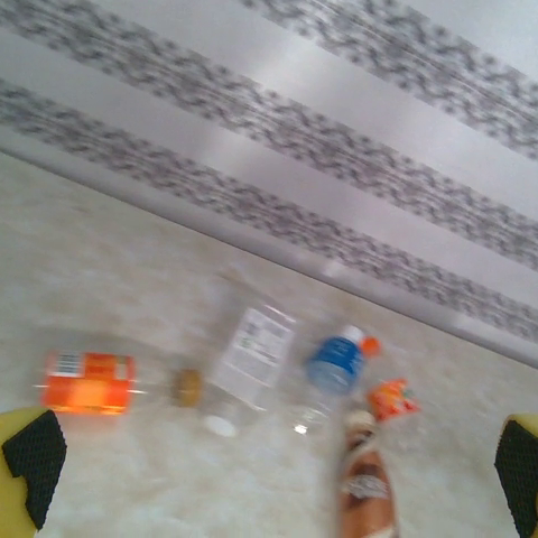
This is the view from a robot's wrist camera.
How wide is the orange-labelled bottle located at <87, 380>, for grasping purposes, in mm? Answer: about 78 millimetres
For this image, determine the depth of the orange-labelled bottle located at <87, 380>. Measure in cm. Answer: about 40.3 centimetres
